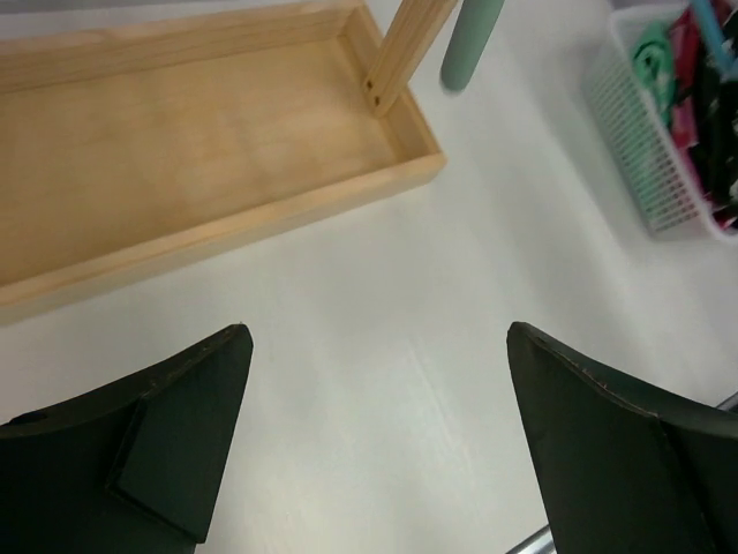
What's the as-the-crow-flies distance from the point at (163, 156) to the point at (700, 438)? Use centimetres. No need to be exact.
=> Looks like 51 cm.
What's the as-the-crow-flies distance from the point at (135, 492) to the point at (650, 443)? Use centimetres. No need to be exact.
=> Looks like 9 cm.
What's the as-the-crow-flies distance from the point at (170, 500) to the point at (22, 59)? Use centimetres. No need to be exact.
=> Looks like 50 cm.
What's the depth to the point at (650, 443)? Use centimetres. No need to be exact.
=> Maybe 7 cm.
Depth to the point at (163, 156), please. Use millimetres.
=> Depth: 465 mm.
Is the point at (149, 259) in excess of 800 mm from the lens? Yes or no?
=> No.
